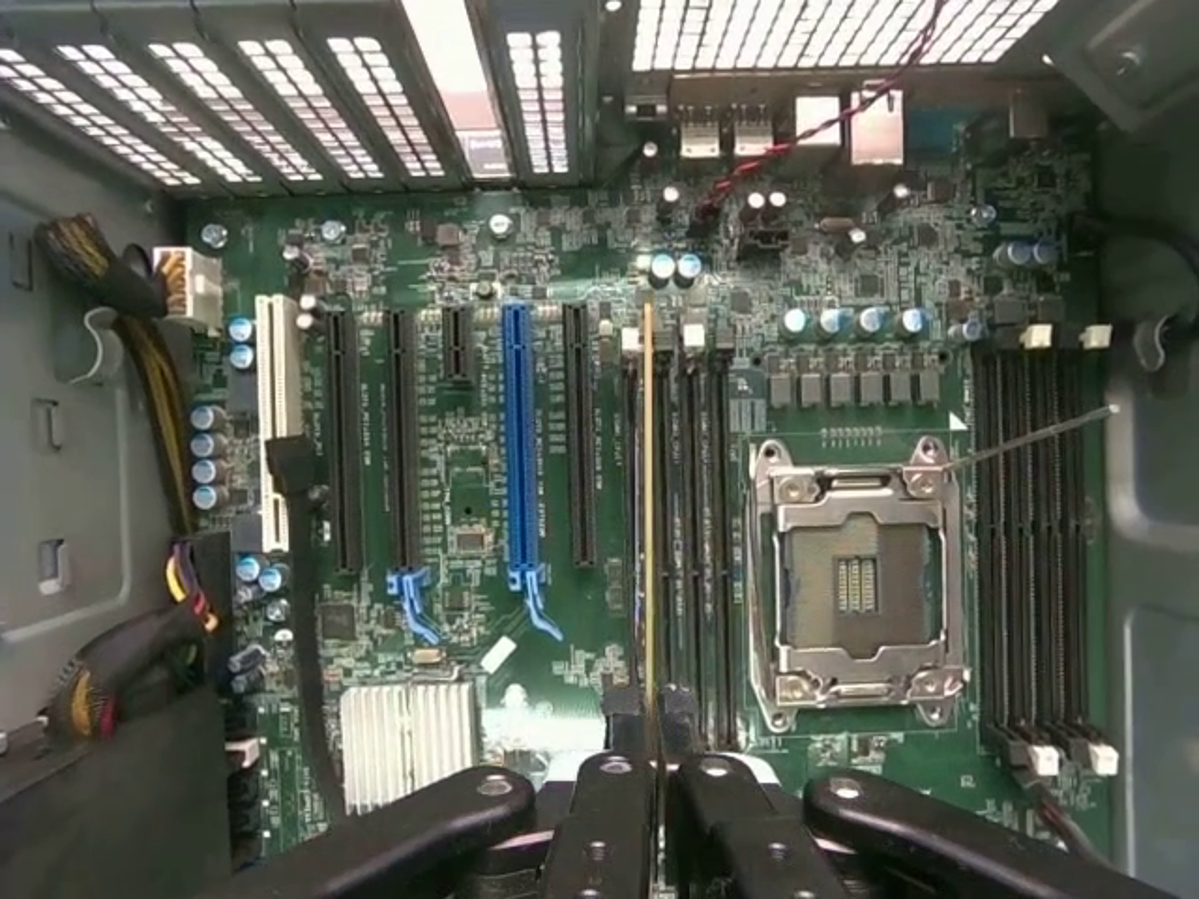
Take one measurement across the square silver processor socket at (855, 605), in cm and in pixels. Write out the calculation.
Physical span ~ 8.4 cm
Edges: (851, 468), (859, 705)
Apparent span = sqrt((859 - 851)**2 + (705 - 468)**2) = 237 px
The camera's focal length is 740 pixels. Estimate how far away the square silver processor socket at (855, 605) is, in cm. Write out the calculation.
Distance = focal length * physical span / apparent span = 740 * 8.4 / 237 = 26.2 cm
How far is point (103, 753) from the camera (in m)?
0.183
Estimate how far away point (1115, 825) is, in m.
0.264
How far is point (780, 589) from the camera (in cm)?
26.0
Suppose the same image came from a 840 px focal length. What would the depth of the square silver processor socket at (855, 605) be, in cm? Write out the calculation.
Distance = focal length * physical span / apparent span = 840 * 8.4 / 237 = 29.8 cm
